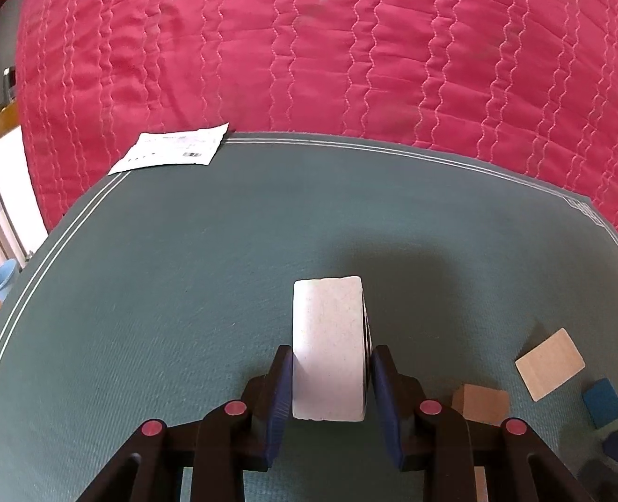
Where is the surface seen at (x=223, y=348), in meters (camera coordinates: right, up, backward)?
(-0.046, -0.050, -0.141)

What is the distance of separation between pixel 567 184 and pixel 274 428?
1.856 ft

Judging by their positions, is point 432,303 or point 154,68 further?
point 154,68

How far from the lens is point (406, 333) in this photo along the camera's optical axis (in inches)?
5.93

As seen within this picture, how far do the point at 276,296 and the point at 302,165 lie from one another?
0.175 m

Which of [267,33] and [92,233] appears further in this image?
[267,33]

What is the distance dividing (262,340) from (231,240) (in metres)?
0.087

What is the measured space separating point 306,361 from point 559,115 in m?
0.501

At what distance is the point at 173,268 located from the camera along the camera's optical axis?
184 mm

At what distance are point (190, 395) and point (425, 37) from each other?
43.2 cm

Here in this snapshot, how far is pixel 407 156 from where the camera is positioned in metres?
0.334

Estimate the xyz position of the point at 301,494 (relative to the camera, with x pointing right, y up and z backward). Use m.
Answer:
(-0.006, -0.100, -0.088)

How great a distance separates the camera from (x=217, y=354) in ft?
0.454

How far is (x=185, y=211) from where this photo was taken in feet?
0.766

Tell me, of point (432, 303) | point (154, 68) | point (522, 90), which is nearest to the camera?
point (432, 303)

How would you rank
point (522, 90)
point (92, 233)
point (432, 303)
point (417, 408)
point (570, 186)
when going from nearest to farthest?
point (417, 408), point (432, 303), point (92, 233), point (522, 90), point (570, 186)

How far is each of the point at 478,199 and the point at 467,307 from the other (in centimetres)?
16.7

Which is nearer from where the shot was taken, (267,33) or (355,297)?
(355,297)

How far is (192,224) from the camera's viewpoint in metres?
0.220

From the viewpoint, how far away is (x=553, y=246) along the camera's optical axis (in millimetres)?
224

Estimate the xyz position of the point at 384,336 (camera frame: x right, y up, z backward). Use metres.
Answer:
(0.041, -0.047, -0.150)

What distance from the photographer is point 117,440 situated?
0.096 m

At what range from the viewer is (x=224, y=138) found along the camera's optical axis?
14.10 inches
